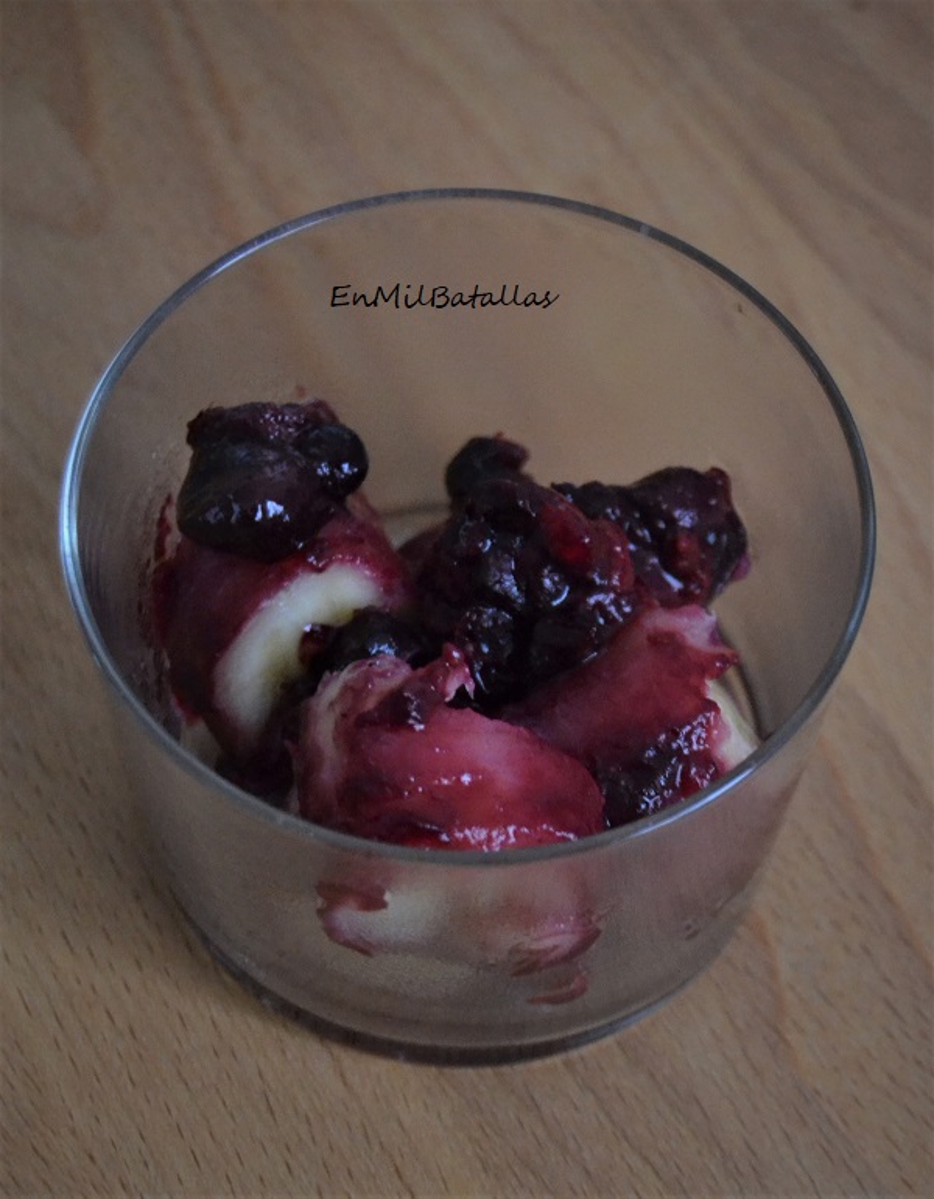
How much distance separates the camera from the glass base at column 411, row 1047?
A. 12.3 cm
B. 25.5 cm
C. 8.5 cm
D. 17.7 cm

B

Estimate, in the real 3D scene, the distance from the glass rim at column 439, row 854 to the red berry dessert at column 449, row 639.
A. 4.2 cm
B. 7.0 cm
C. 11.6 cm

A

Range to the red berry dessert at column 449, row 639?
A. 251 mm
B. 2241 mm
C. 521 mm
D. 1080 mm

A

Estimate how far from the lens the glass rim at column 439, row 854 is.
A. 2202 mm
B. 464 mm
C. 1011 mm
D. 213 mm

D

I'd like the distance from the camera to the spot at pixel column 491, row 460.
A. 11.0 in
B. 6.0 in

A

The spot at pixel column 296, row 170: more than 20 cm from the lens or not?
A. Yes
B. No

A

